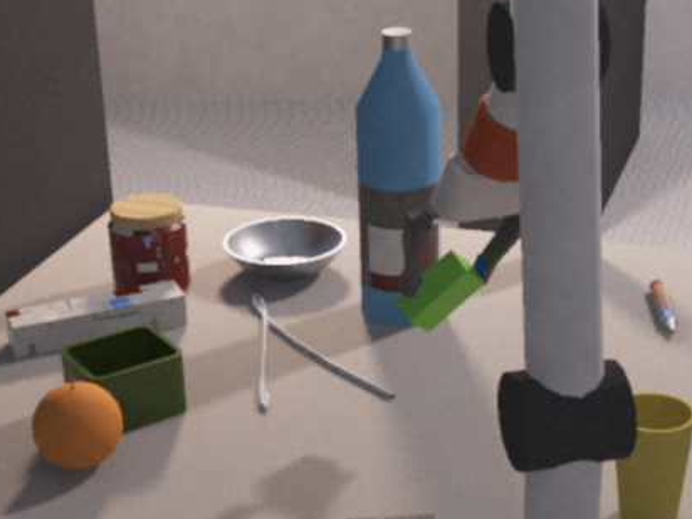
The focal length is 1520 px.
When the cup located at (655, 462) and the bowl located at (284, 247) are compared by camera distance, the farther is the bowl.
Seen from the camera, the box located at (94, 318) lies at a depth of 1.6 meters.
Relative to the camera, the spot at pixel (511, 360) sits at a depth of 1.5 meters.
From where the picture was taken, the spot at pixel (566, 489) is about 1.1 meters away.
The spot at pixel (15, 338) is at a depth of 1.6 meters.
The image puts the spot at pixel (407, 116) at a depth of 1.5 meters.
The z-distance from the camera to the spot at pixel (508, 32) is 1.2 meters.
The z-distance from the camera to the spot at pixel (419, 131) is 1.5 meters.
